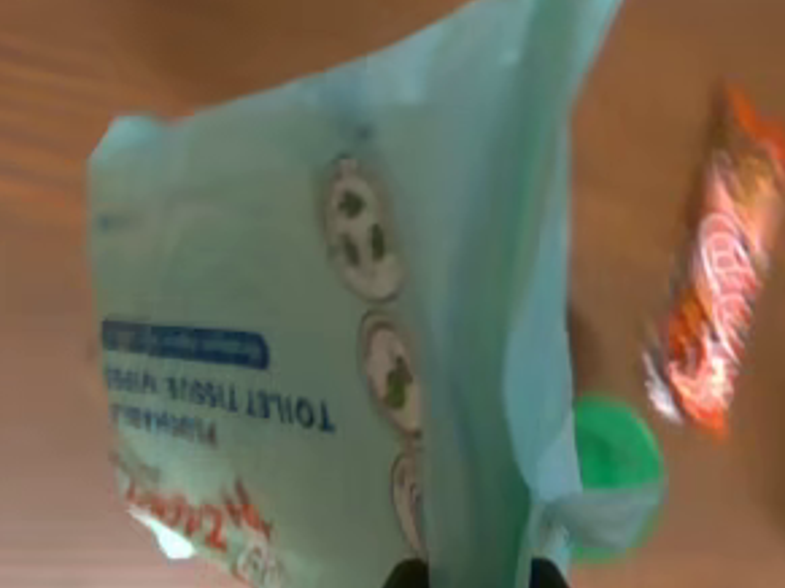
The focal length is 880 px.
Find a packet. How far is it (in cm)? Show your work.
Location: (697, 343)
Endpoints: (677, 419), (758, 116)
Size in the image = √((758 - 677)² + (419 - 116)²) = 314 px
Physical size ≈ 18.1 cm
Depth = focal length × physical size / size in the image = 880 × 18.1 / 314 = 50.7 cm
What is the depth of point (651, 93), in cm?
47.9
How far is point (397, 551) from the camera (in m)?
0.112
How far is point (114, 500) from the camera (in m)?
0.369
